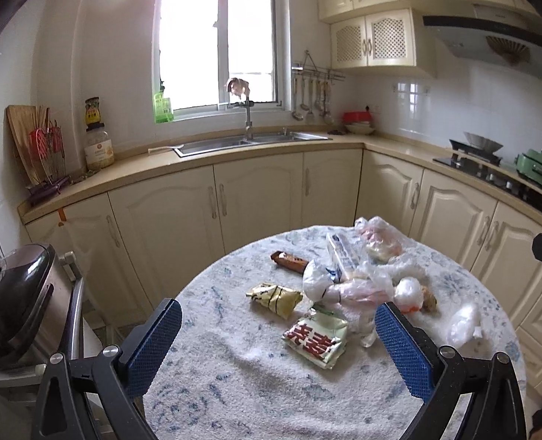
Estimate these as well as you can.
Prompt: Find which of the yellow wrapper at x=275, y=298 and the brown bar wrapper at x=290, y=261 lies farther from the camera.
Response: brown bar wrapper

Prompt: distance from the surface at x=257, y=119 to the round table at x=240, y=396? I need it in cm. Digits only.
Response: 166.5

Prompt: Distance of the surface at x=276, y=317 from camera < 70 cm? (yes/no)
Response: Yes

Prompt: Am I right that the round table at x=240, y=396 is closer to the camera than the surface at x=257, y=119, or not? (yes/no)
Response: Yes

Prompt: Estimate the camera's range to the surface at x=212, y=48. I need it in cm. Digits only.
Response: 129.9

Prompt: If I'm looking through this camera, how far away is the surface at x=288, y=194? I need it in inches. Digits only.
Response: 53.4

